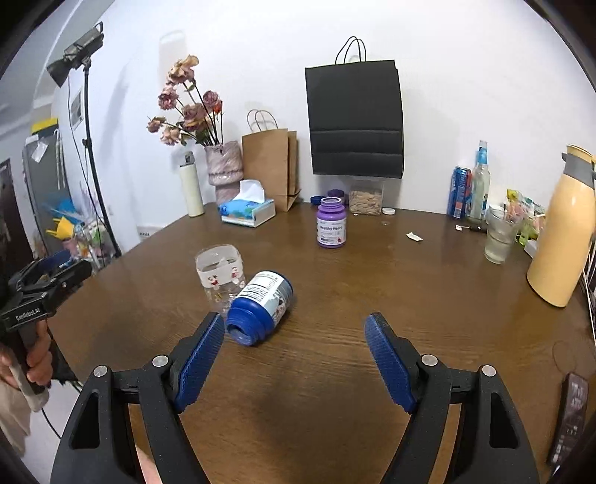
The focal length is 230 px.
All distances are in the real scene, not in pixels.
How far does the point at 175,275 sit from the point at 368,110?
59.6 cm

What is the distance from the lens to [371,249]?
18.44 inches

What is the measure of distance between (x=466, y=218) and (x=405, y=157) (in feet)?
0.914

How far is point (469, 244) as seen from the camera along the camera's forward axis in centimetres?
44.9

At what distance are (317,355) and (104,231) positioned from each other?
77.16 inches

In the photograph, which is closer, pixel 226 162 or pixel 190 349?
pixel 190 349

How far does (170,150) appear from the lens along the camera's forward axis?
88.9 centimetres

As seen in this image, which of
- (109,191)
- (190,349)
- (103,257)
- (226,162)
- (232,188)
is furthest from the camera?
(103,257)

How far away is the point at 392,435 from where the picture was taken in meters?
0.153

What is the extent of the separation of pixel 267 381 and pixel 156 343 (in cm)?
18.1

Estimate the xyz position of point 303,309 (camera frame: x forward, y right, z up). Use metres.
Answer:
(0.331, 0.014, -0.085)

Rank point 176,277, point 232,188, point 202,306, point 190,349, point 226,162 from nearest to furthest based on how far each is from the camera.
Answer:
point 190,349 → point 202,306 → point 176,277 → point 226,162 → point 232,188

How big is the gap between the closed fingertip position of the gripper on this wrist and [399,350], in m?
0.065

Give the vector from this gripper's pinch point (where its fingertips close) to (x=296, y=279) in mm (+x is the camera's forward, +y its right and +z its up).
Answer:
(271, 3, -11)

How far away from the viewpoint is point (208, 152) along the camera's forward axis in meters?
0.694

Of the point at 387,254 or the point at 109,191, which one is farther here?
the point at 109,191

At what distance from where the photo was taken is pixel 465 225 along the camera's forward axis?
53.9 centimetres

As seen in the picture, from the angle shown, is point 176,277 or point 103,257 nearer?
point 176,277

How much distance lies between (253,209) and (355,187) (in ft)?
1.035

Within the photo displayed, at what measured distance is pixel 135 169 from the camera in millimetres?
1027

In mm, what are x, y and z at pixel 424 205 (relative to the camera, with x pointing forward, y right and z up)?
(656, 430, 154)

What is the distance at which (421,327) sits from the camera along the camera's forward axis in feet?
0.891

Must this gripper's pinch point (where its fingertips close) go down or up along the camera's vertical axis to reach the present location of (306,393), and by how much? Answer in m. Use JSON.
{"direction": "down", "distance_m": 0.116}

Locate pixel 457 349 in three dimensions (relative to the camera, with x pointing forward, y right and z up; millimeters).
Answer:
(225, 214, -128)

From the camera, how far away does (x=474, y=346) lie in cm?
21.9

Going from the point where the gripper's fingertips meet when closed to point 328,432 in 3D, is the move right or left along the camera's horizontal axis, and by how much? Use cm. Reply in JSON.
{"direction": "right", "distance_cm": 3.2}

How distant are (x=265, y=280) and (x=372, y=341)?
20.6 centimetres
